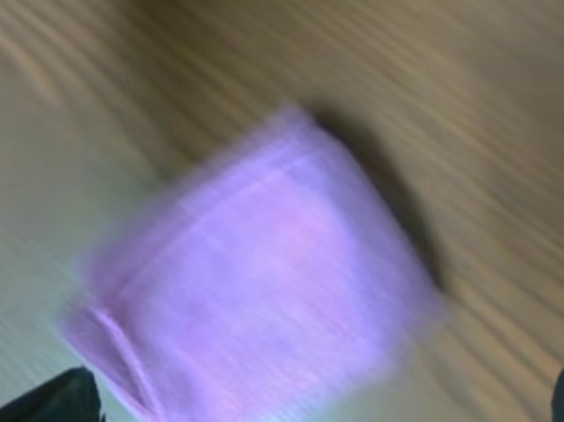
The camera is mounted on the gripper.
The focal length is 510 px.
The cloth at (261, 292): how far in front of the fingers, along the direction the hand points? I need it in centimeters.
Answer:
11.1
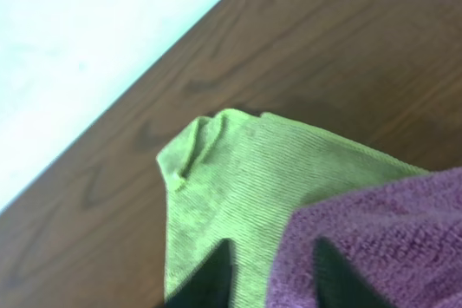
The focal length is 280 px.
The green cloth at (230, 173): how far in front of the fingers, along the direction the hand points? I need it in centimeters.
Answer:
10.1
